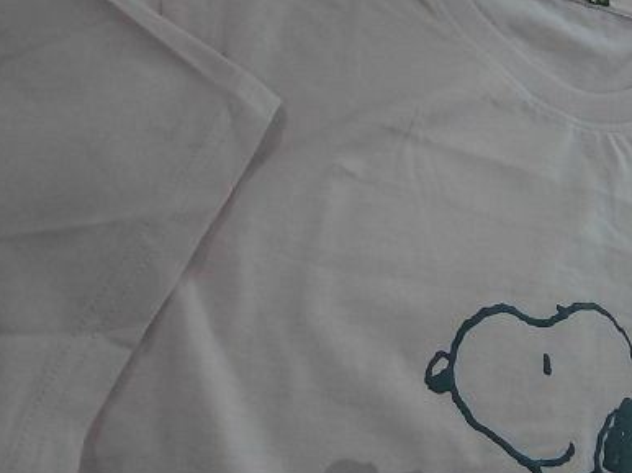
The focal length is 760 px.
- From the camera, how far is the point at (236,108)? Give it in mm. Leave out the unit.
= 287
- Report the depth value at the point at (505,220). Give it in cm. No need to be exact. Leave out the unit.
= 33
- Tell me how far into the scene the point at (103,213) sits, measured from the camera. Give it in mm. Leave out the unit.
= 260
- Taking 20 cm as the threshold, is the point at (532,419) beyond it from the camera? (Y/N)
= Y
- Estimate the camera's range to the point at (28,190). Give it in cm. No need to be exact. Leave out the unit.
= 25
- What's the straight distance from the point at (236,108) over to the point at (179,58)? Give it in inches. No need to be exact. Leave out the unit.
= 1
